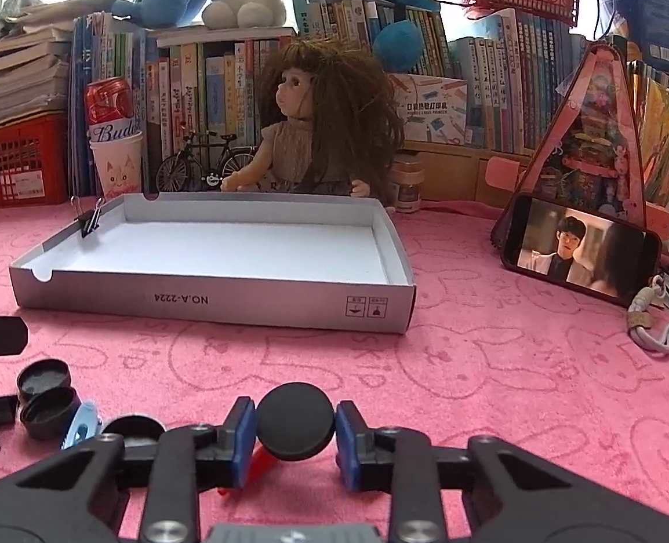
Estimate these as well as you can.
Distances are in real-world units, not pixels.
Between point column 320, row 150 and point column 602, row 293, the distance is 348 millimeters.
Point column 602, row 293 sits 365 millimeters from the camera.
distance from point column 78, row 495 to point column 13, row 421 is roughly 172 millimeters
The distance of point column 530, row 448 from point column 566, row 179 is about 319 millimeters.
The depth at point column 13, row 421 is 168 millimeters.
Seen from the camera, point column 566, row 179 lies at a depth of 406 millimeters.
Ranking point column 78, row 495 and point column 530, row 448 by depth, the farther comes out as point column 530, row 448.
